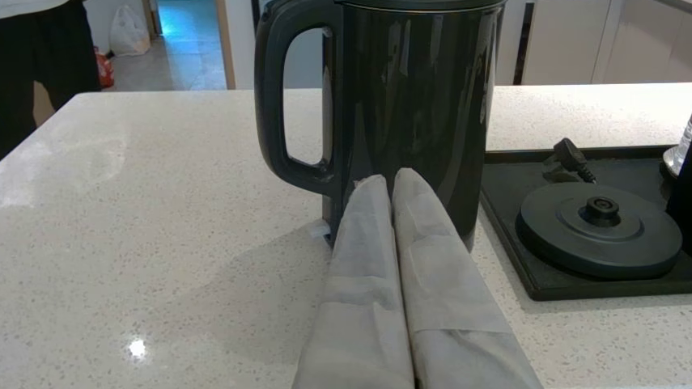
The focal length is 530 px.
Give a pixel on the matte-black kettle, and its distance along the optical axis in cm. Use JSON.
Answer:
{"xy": [409, 95], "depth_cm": 37.5}

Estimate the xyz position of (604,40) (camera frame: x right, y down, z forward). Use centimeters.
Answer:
(104.2, -62.0, 216.6)

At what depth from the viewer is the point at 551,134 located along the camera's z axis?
720 millimetres

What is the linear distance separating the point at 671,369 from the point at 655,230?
0.15 meters

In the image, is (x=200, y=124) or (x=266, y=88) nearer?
(x=266, y=88)

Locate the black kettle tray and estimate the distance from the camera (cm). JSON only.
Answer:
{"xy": [552, 281], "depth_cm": 44.9}

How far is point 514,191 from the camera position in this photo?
57.8 centimetres

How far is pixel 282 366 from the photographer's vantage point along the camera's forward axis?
376 mm

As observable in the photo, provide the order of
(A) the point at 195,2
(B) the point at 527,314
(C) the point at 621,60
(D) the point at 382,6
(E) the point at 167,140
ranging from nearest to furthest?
(D) the point at 382,6, (B) the point at 527,314, (E) the point at 167,140, (C) the point at 621,60, (A) the point at 195,2

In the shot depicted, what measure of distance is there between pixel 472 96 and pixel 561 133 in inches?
15.31

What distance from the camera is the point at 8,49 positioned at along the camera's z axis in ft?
4.82

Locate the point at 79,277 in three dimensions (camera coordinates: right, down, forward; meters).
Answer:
(-0.237, 0.075, 0.466)

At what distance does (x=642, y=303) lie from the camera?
1.416ft

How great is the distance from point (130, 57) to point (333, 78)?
4.70 m

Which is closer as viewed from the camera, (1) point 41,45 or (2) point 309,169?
(2) point 309,169

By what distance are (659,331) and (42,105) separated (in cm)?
184.6

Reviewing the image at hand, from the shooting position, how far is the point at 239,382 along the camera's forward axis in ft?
1.19

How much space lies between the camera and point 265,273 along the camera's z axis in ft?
1.53

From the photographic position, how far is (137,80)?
399.8 cm
